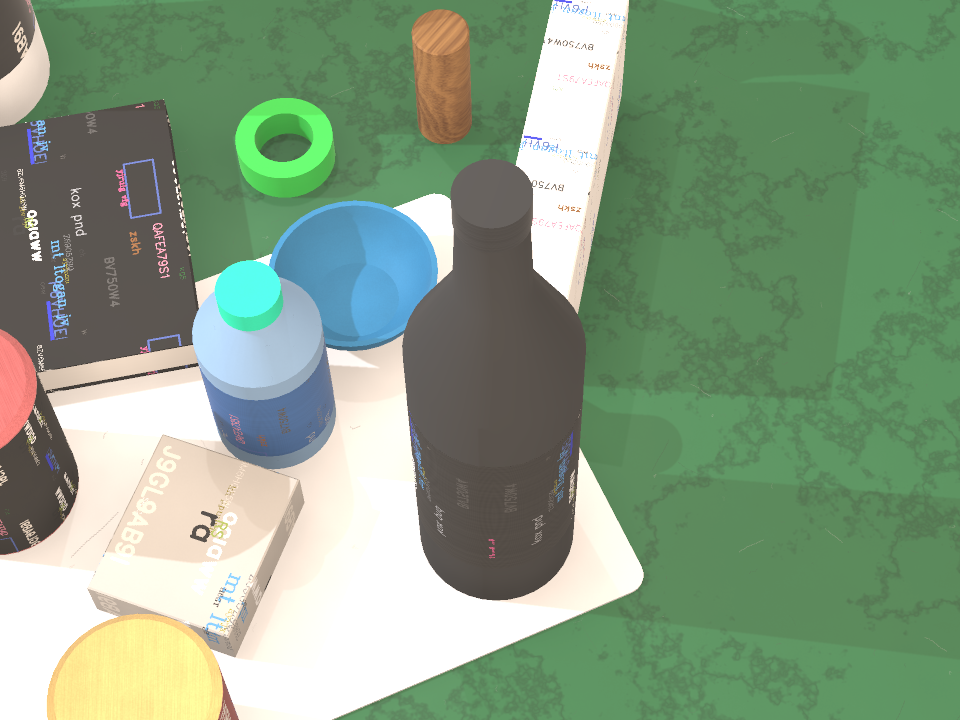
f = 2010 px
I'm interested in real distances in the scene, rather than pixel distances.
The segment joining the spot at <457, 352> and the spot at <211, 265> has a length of 31 cm.
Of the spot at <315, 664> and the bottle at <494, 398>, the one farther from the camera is the spot at <315, 664>.
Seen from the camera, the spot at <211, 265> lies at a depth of 107 cm.
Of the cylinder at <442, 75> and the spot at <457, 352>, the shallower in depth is the spot at <457, 352>.
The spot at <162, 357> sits 102 cm from the camera.
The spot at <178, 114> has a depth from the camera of 112 cm.
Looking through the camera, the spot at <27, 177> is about 107 cm away.
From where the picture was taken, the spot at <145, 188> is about 106 cm away.
